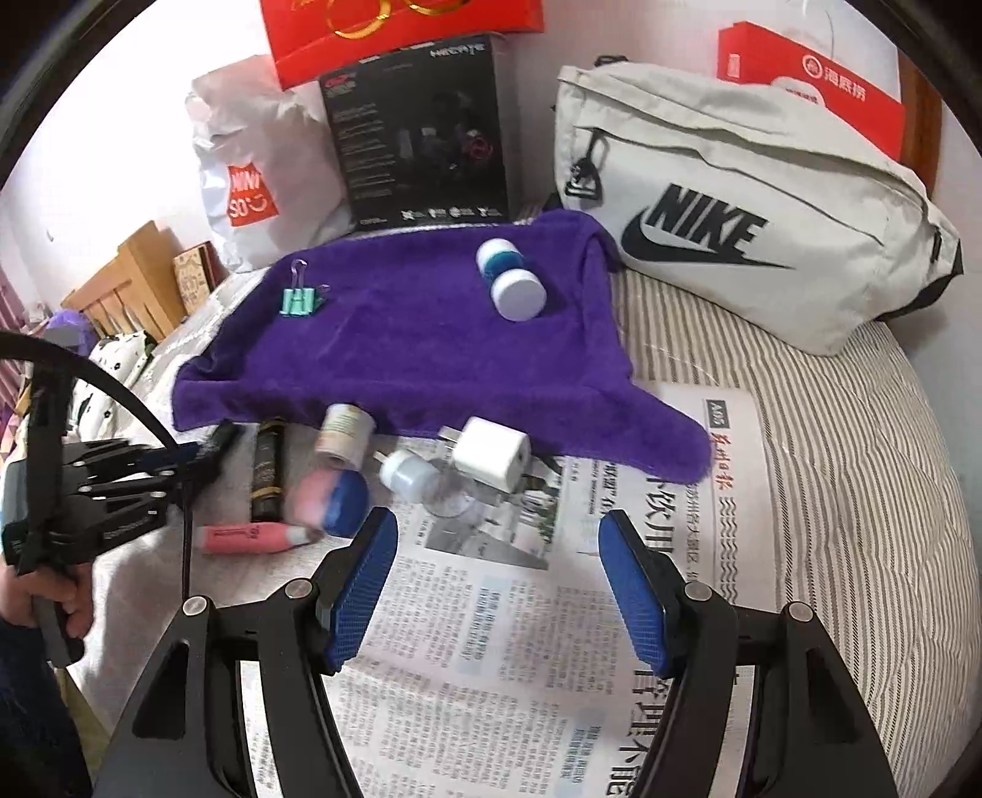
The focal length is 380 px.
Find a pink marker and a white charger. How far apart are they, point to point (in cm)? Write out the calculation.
Pink marker: at (237, 538), depth ≈ 16.9 cm
White charger: at (492, 453), depth ≈ 17.6 cm
Gap across the image ≈ 15.5 cm
Depth gap = 17.6 - 16.9 = 0.7 cm
Straight-line distance = sqrt(gap across the image^2 + depth gap^2) = sqrt(15.5^2 + 0.7^2) = 15.5 cm
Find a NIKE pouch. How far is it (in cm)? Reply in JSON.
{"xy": [744, 197], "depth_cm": 19.5}
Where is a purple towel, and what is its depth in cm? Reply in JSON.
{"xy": [410, 342], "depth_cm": 26.8}
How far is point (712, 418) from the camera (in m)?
0.194
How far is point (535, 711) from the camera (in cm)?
11.9
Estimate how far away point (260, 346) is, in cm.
29.7
